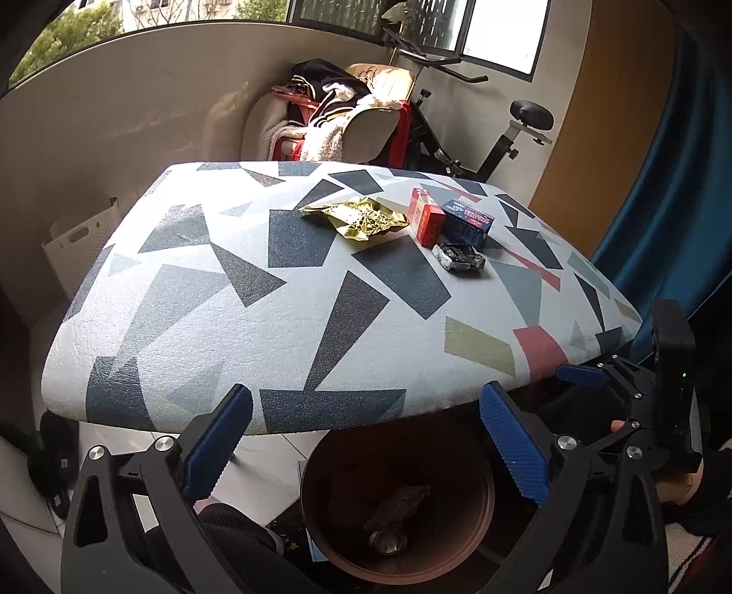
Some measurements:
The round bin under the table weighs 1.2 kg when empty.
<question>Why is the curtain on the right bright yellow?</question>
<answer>It isn't yellow; it's blue.</answer>
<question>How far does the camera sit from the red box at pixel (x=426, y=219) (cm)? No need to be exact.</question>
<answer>37 cm</answer>
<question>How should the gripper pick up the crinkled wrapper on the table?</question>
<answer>Pinch a raised fold gently.</answer>
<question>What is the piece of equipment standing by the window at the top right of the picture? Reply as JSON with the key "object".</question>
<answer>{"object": "exercise bike"}</answer>
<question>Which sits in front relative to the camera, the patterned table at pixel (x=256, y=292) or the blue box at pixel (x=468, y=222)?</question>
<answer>the patterned table</answer>
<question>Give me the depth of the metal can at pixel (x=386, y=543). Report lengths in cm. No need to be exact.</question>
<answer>33 cm</answer>
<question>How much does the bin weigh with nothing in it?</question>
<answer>The bin weighs 1.2 kg when empty.</answer>
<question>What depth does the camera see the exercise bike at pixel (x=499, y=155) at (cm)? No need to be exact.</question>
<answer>101 cm</answer>
